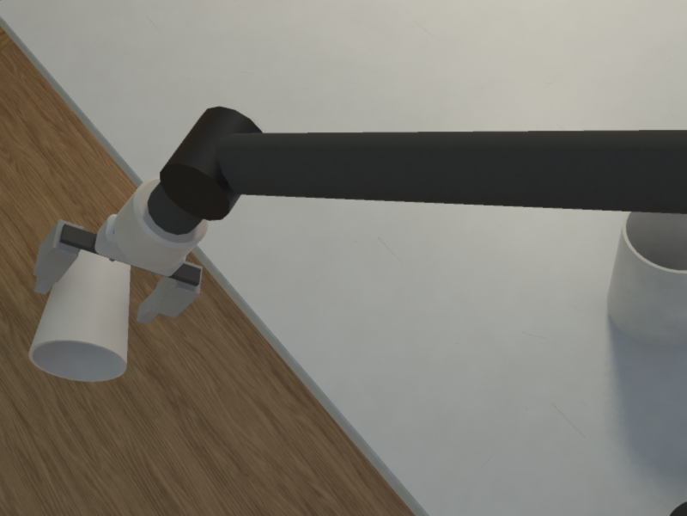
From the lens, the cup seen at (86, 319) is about 31.3 inches away.
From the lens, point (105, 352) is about 33.8 inches away.
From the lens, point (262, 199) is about 40.5 inches away.
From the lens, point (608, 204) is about 19.1 inches away.
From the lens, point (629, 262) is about 32.1 inches away.
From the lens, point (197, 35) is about 48.2 inches away.
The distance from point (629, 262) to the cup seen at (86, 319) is 18.4 inches.
